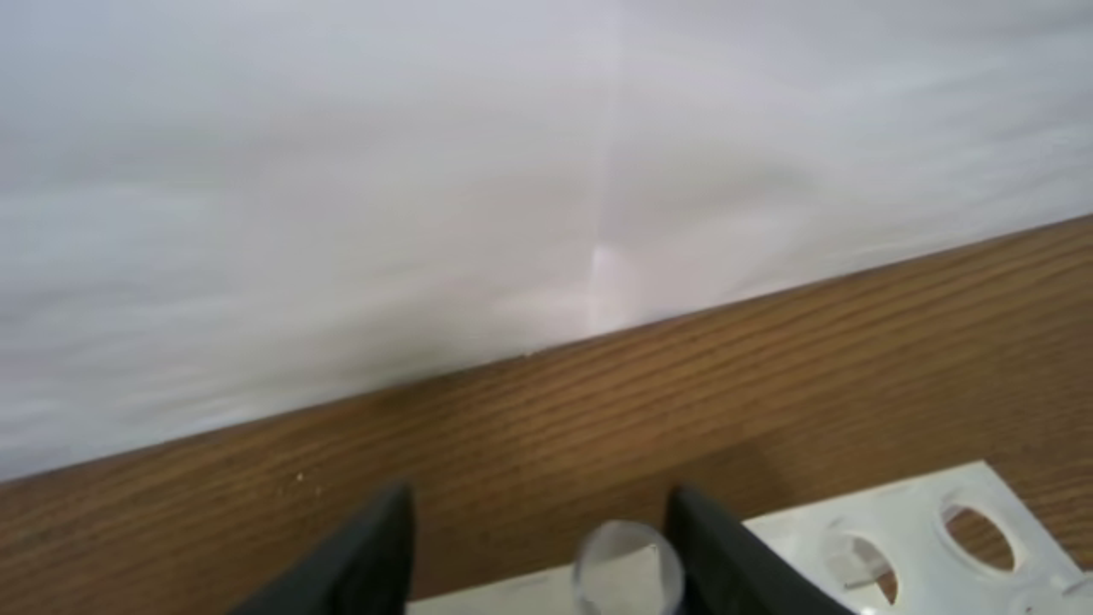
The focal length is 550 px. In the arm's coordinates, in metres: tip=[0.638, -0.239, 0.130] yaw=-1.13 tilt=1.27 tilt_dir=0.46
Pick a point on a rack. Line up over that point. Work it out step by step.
Rack: at (888, 547)
Where the gripper would land: (545, 592)
Offset right in the picture: about 0.079 m
Offset up in the picture: about 0.010 m
Picture right, in the arm's axes = (cos(yaw), sin(yaw)) = (cos(-1.13), sin(-1.13)) = (0.427, -0.904)
Picture up, in the arm's axes = (-sin(yaw), cos(yaw)) = (0.904, 0.427)
Move = offset right * picture right + offset up * picture up = 0.079 * (0.427, -0.904) + 0.010 * (0.904, 0.427) = (0.043, -0.067) m
Goal = tip + move = (0.638, -0.239) + (0.043, -0.067) = (0.681, -0.306) m
Length of the move = sqrt(0.043^2 + (-0.067)^2) = 0.080 m
Already lined up (within 0.02 m)? 0.080 >= 0.02, so no
